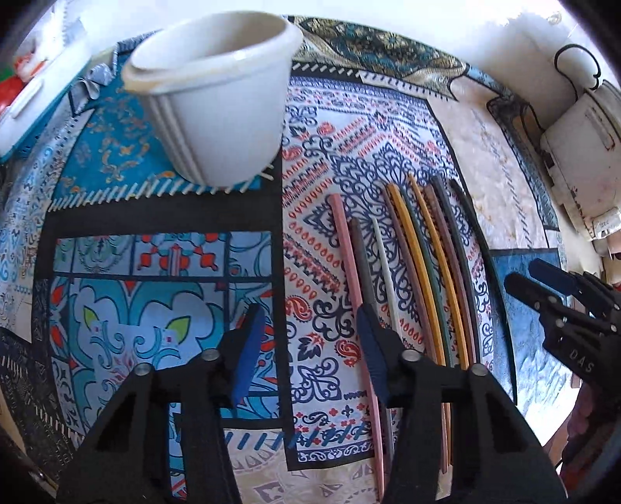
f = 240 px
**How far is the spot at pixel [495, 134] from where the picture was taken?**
24.6 cm

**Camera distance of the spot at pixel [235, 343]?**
8.3 cm

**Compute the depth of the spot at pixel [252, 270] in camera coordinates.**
13.6 cm

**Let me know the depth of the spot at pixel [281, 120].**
13.6 cm

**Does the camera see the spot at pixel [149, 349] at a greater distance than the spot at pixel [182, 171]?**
No

